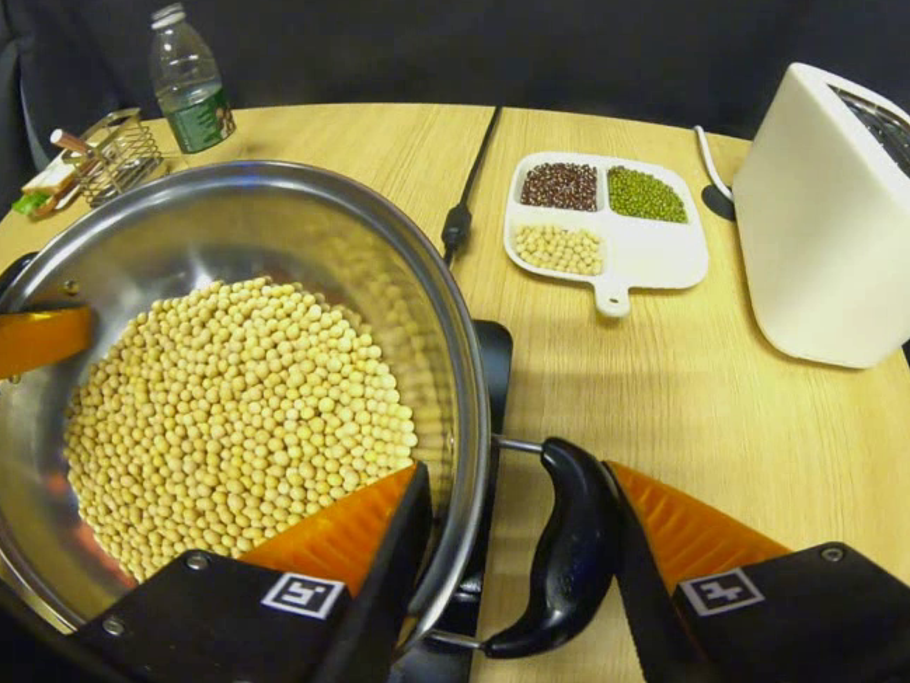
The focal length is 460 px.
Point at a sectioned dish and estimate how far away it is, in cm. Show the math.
Location: (607, 222)
Opposite edges: (502, 225), (707, 247)
Size in pixels = sqrt((707 - 502)**2 + (247 - 225)**2) = 206 px
Actual size ~ 16.0 cm
Depth = focal length * actual size / size in pixels = 460 * 16.0 / 206 = 35.7 cm
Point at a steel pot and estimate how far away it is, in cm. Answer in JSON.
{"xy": [226, 229], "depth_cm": 19.8}
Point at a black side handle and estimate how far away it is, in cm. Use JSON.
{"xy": [562, 551], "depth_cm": 9.7}
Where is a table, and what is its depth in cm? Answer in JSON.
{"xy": [731, 439], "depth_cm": 23.4}
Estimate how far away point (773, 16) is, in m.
0.384
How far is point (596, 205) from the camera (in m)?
0.357
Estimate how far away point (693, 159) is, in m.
0.439
